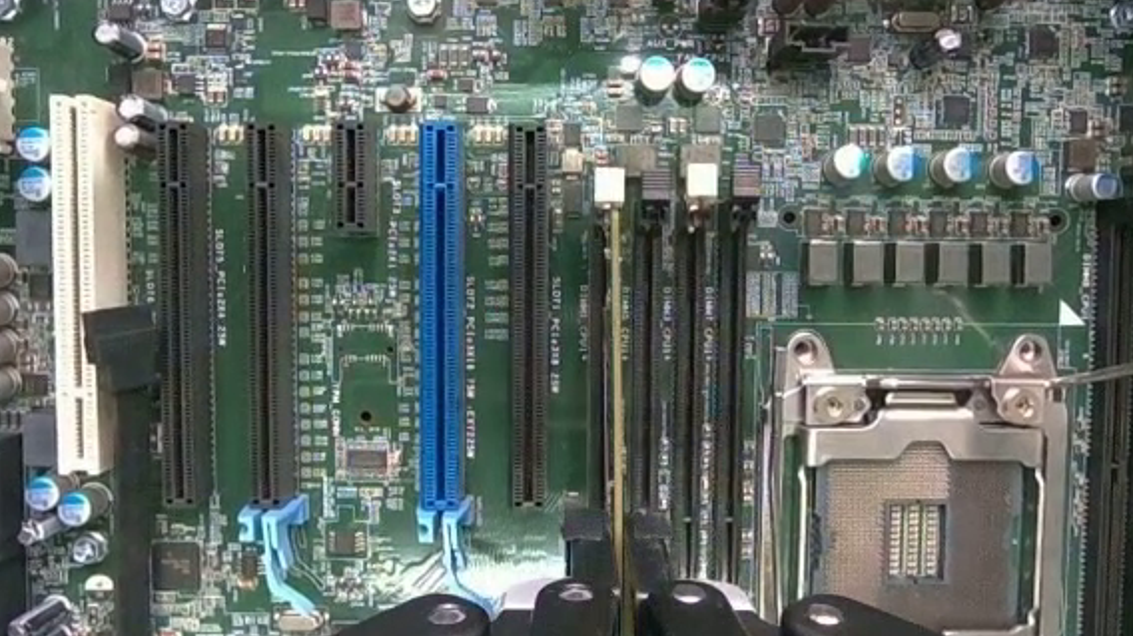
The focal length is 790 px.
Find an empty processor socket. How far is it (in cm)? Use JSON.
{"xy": [918, 509], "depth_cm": 19.2}
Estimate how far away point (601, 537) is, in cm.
13.7
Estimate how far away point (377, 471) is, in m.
0.192
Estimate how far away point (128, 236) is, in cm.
18.8
